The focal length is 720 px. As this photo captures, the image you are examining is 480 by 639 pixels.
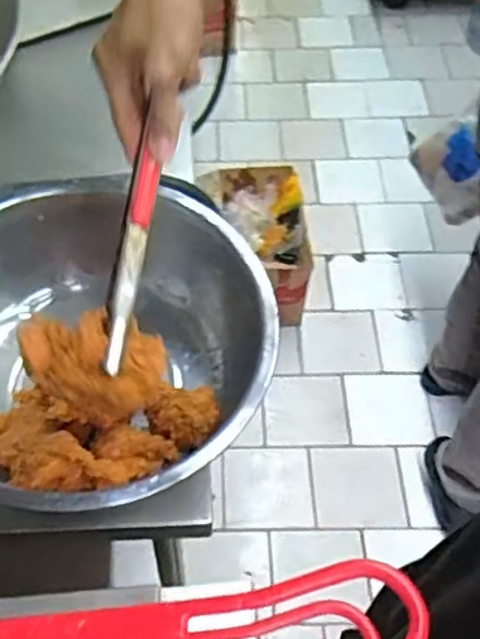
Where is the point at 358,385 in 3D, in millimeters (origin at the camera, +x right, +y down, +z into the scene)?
(297, 174, 1852)

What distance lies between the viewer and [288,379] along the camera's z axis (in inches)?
71.71

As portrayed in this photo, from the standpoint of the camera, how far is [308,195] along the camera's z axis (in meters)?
2.274

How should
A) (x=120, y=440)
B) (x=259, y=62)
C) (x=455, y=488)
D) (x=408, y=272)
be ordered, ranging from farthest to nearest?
(x=259, y=62), (x=408, y=272), (x=455, y=488), (x=120, y=440)

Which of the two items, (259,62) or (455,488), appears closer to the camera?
(455,488)

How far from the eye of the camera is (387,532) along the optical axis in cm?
160.9

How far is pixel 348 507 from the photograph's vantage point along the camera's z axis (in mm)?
1649

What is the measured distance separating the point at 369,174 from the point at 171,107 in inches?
77.14

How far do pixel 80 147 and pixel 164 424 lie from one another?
1.712 feet

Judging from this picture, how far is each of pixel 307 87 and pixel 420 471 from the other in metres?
1.581

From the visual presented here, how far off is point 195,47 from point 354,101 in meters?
2.351

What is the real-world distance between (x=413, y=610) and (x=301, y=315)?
1.606 metres

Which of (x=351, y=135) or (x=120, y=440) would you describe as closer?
(x=120, y=440)

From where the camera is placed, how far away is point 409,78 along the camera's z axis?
8.913 ft

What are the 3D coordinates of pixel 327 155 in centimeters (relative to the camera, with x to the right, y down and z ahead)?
(28.3, -53.5, 245.6)

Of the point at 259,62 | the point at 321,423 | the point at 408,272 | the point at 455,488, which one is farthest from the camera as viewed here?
the point at 259,62

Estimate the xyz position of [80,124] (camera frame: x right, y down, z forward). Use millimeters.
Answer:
(-243, -290, 1088)

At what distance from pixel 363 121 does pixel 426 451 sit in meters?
1.310

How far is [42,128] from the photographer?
1.076 metres

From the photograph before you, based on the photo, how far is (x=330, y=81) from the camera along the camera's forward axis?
271.2 centimetres

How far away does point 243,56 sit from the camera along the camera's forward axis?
9.020ft

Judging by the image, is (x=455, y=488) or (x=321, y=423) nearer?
(x=455, y=488)

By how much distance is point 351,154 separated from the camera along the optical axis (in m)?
2.455
